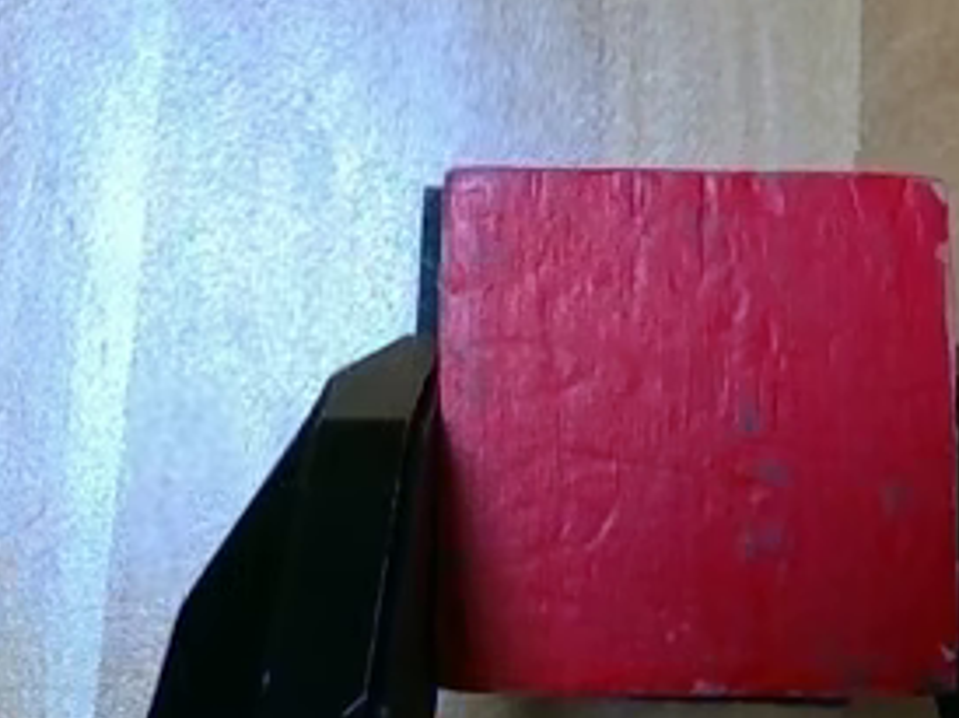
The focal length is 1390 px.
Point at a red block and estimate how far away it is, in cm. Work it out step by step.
Location: (698, 432)
Edge pixels: (698, 173), (698, 695)
Size in pixels = 695 − 173 = 522 px
True size ≈ 4.2 cm
Depth = focal length × true size / size in pixels = 1390 × 4.2 / 522 = 11.2 cm
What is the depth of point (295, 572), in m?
0.090
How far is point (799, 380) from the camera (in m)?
0.111
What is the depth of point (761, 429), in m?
0.110
